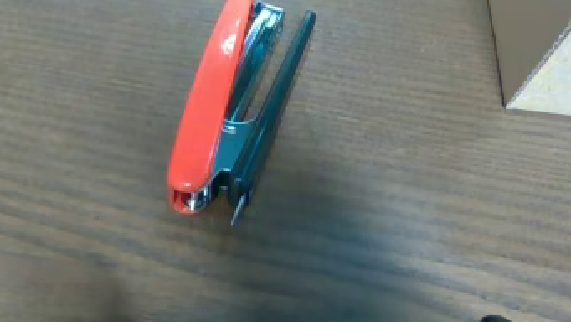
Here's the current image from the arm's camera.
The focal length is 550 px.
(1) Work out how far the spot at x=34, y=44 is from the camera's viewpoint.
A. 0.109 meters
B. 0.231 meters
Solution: B. 0.231 meters
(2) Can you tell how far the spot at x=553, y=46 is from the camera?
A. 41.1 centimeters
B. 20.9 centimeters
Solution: B. 20.9 centimeters
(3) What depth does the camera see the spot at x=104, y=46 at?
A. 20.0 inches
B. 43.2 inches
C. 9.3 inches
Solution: C. 9.3 inches
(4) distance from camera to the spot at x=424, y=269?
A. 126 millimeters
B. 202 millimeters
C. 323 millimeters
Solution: B. 202 millimeters
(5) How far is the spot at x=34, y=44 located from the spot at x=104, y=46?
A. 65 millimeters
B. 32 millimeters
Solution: B. 32 millimeters
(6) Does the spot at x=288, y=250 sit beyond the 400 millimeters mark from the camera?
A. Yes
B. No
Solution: B. No
